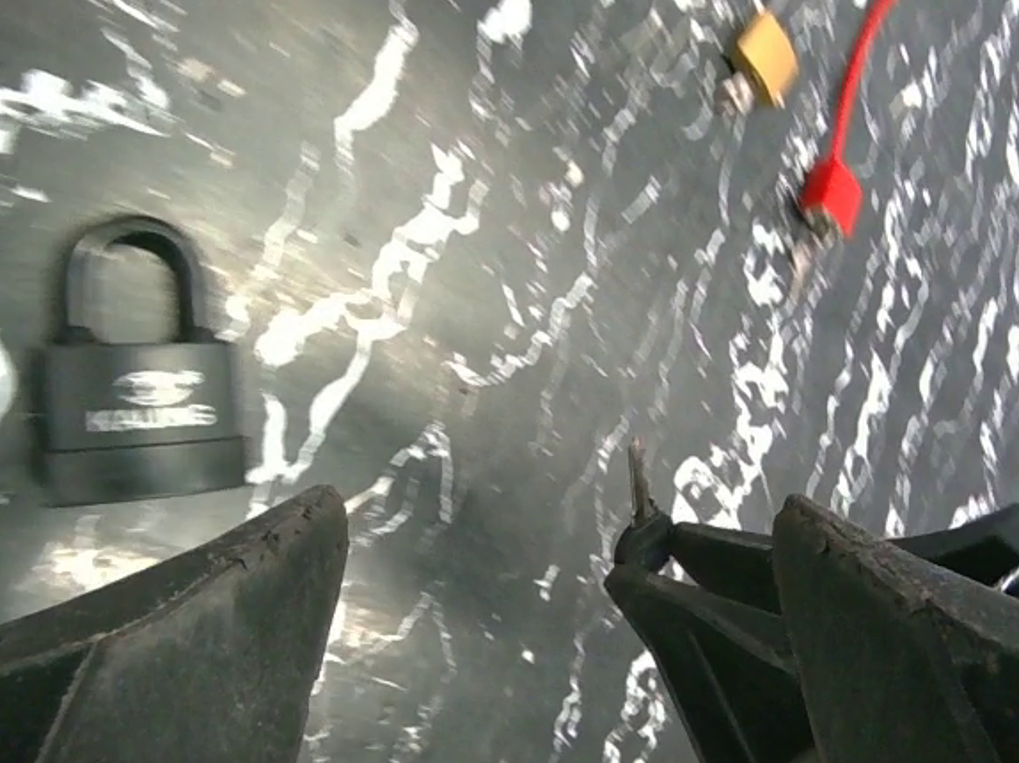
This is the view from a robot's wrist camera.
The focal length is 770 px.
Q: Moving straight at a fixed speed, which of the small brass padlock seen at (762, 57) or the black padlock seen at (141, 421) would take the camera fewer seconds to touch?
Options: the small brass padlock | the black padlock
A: the black padlock
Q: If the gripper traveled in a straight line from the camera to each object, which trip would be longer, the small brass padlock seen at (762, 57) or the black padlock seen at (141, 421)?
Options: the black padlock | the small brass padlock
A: the small brass padlock
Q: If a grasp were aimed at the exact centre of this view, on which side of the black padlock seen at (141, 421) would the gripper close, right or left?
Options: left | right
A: right
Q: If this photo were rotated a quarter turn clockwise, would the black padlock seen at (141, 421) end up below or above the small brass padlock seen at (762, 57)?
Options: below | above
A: above
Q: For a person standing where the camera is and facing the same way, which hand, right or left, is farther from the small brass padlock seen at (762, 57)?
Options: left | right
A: left
